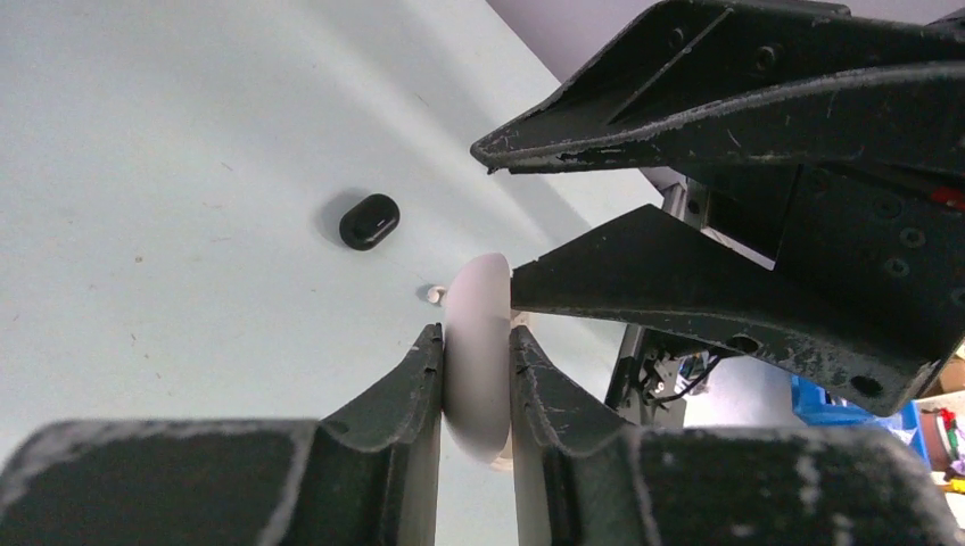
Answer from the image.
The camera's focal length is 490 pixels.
Depth-wise, which is further back, the white charging case at (478, 298) or the black case at (369, 222)? Format: JSON

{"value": "black case"}

Would the black case at (369, 222) go between two walls 3in apart? Format: JSON

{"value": true}

